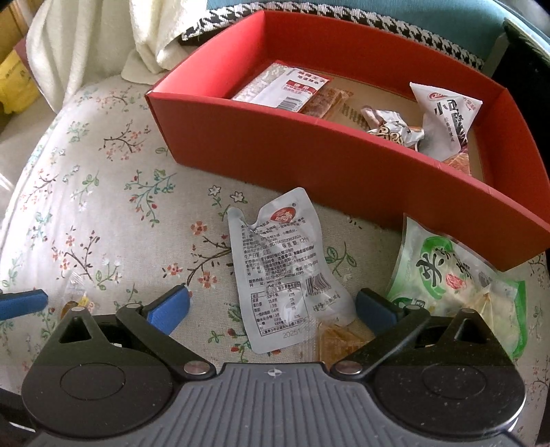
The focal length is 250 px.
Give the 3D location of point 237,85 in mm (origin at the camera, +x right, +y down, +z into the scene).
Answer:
(-33, -143, 220)

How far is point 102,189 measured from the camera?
7.19 inches

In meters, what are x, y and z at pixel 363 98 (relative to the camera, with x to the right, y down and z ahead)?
(0.092, -0.133, 0.219)

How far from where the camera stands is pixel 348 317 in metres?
0.138

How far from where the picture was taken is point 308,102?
195 millimetres

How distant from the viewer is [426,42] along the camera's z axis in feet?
0.640

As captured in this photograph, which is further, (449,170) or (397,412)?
(449,170)

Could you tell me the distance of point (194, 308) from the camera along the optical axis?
14.7 cm

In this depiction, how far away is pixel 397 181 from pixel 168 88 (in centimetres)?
14.9

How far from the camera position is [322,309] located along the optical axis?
0.455 feet

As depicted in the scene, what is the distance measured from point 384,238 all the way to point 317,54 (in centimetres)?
20.7

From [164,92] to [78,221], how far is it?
0.128m

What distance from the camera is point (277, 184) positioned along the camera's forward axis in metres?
0.168

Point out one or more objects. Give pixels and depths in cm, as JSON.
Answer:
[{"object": "grey sachet", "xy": [285, 271], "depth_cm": 13.9}, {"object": "green packet", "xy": [447, 271], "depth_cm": 11.9}]

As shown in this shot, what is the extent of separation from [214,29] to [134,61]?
12.6 centimetres

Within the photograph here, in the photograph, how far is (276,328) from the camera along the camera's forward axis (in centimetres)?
13.8

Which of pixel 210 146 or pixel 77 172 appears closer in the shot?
pixel 210 146

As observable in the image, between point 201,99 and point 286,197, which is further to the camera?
point 286,197
